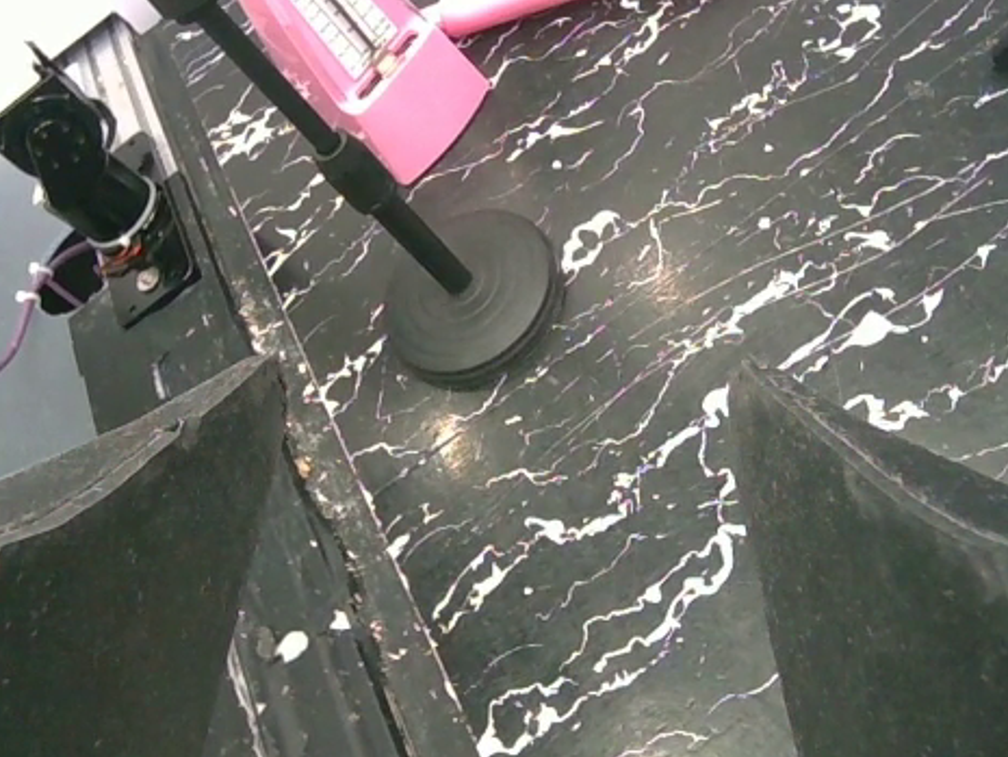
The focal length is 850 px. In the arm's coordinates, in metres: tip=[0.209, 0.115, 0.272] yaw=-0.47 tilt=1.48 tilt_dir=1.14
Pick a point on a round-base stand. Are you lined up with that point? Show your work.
Round-base stand: at (454, 341)
Spot straight below the gripper: (753, 645)
Error right in the image ≈ -0.135 m
Error up in the image ≈ 0.162 m
Image right, in the arm's axes = (cos(yaw), sin(yaw)) = (cos(-0.47), sin(-0.47)) = (0.892, -0.453)
Image up, in the arm's axes = (-sin(yaw), cos(yaw)) = (0.453, 0.892)
Move = error right · image right + error up · image up = -0.135 · (0.892, -0.453) + 0.162 · (0.453, 0.892) = (-0.047, 0.206) m
New position = tip + move = (0.209, 0.115) + (-0.047, 0.206) = (0.162, 0.321) m
Length of the move = √((-0.047)² + 0.206²) = 0.211 m
Lined up (within 0.02 m)? 0.211 ≥ 0.02, so no
